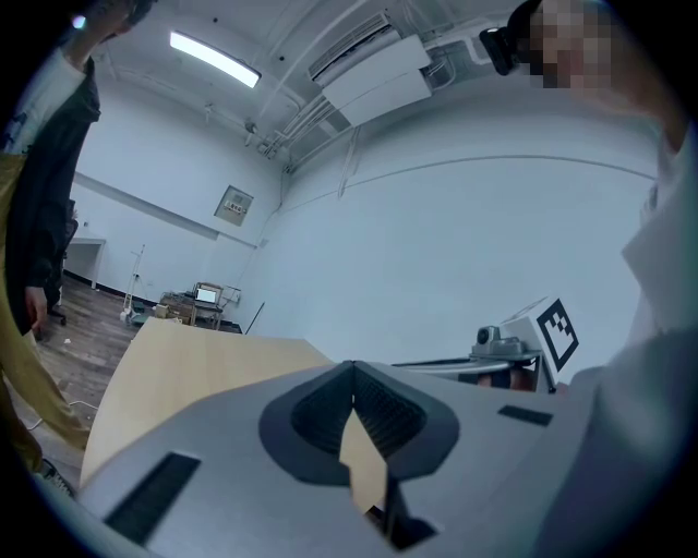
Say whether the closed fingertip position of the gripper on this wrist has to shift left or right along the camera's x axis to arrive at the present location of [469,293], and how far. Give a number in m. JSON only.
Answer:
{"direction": "right", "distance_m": 0.513}

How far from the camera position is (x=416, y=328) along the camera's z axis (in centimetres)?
71.2

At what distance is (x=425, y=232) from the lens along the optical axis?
0.81 metres

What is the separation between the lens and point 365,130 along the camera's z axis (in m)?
1.60

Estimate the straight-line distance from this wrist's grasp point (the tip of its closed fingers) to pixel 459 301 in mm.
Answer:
699

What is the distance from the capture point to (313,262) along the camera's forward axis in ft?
4.64

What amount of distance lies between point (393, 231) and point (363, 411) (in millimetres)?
980

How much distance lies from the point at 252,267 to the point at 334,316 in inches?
84.36

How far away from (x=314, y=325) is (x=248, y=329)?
1436 mm

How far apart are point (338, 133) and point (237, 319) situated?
124.80 inches

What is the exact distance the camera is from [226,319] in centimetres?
244.1

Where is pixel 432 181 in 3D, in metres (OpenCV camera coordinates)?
(0.526, -0.599, 0.851)

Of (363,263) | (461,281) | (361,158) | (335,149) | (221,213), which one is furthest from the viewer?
(221,213)

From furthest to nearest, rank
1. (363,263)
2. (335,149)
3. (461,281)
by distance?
(335,149), (363,263), (461,281)

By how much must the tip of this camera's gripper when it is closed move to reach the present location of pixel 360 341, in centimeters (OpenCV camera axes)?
(7.2, 29.5, 77.4)

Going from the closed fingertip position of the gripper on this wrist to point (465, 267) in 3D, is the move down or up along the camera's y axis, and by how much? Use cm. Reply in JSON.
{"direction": "up", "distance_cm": 10.6}

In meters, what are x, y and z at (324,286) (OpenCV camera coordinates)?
(-0.162, 0.050, 1.225)

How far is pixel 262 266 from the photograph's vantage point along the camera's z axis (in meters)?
2.27

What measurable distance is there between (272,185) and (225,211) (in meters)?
0.93

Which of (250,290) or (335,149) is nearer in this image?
(335,149)

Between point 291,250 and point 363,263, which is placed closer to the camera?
point 363,263

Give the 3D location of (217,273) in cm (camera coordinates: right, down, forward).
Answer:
(-206.3, -10.4, 225.9)

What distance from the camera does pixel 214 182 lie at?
75.64 inches

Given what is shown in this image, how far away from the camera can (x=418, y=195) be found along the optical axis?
2.938 feet

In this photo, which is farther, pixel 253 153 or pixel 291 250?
pixel 253 153

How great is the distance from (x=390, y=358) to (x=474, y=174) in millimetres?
1081

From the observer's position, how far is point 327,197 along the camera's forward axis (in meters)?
1.59
